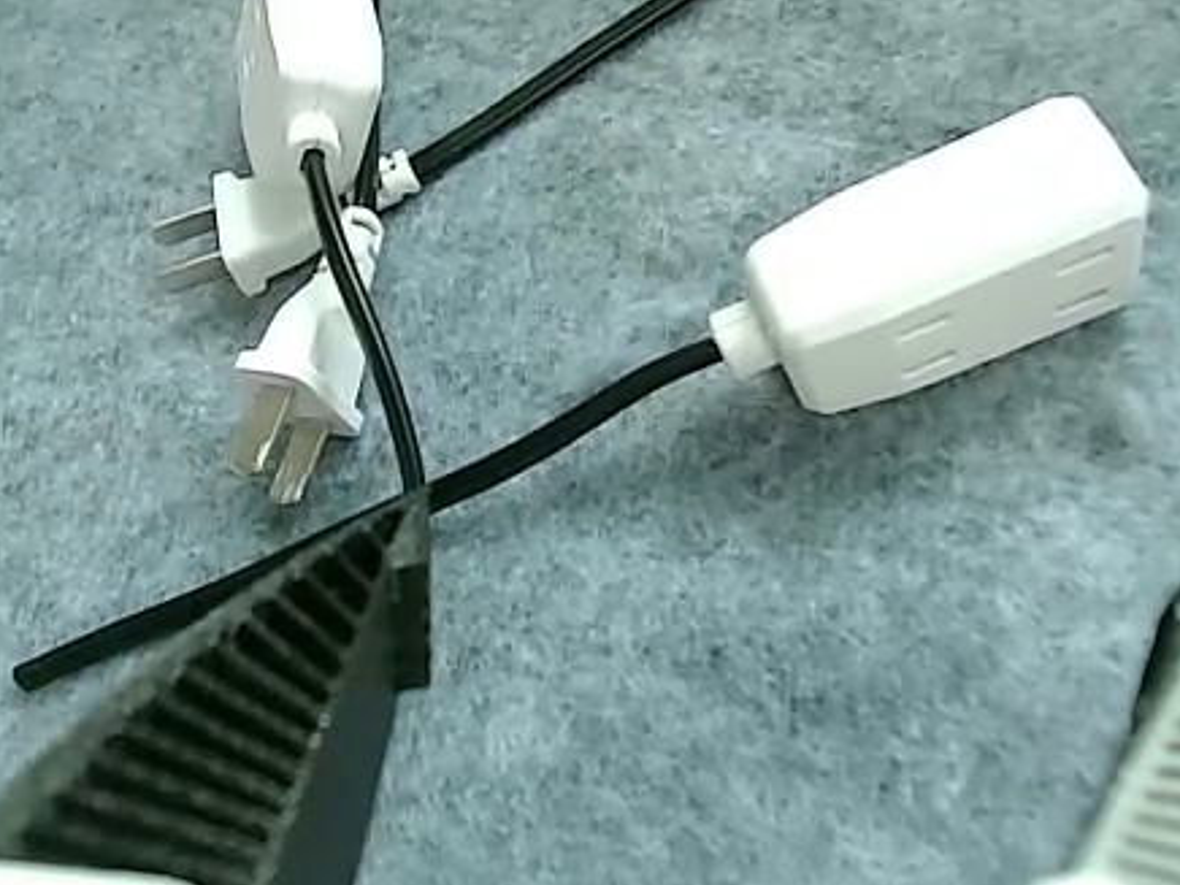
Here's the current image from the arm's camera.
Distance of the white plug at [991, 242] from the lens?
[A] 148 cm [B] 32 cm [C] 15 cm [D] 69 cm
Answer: [C]
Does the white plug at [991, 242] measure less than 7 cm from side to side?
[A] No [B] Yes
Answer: [B]
